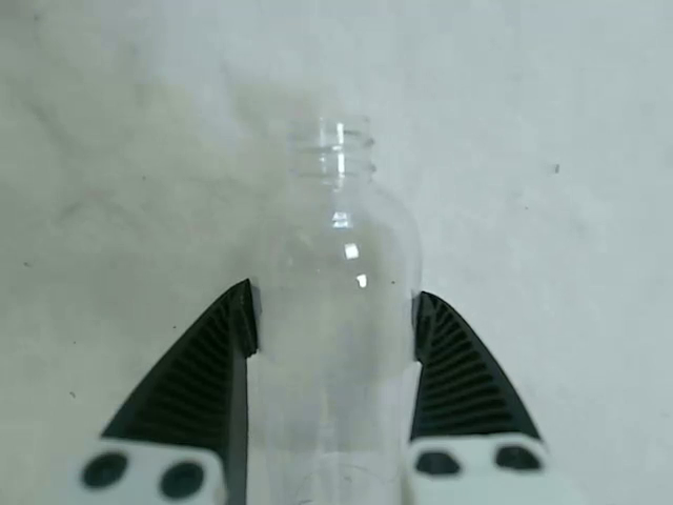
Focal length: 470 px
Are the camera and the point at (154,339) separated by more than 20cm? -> No.
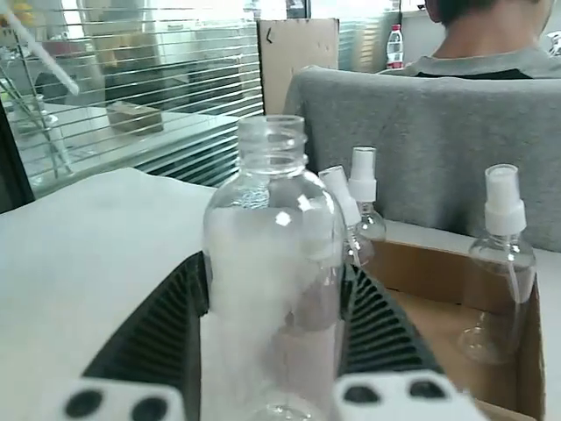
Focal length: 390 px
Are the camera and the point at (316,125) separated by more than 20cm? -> Yes.
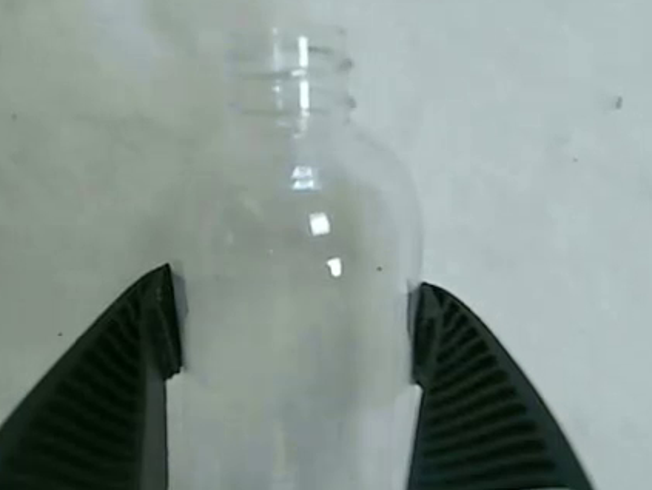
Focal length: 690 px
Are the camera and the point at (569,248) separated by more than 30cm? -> No.
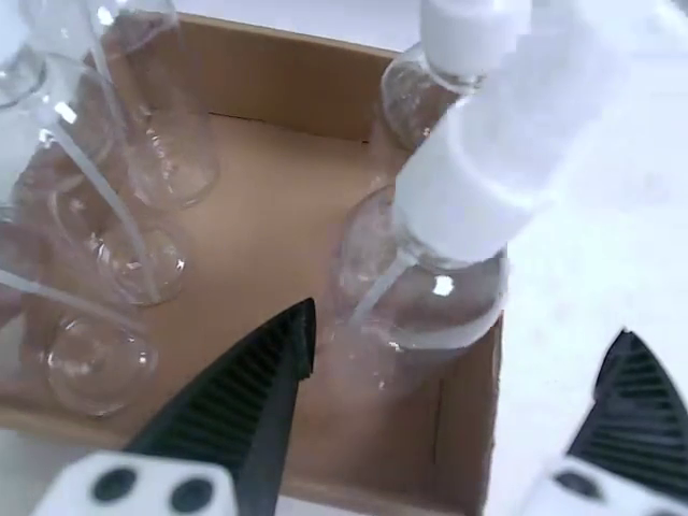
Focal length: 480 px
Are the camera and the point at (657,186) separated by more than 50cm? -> No.
